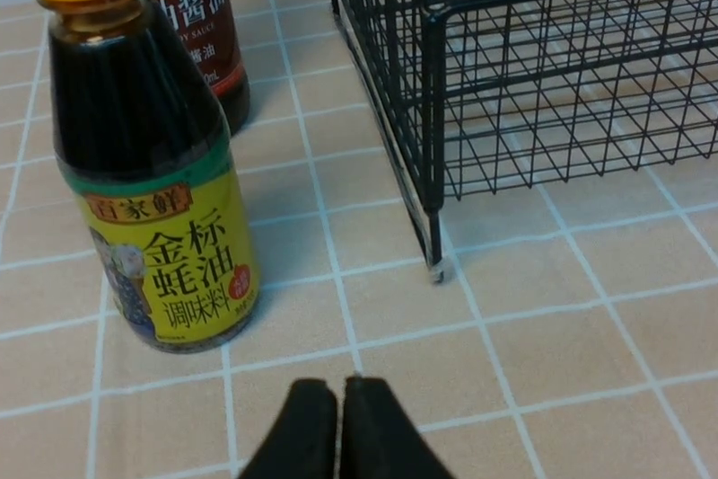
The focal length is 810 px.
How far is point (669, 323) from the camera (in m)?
0.298
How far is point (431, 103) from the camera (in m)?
0.265
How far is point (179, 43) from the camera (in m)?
0.242
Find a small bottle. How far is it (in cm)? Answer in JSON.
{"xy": [141, 120], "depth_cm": 23.4}
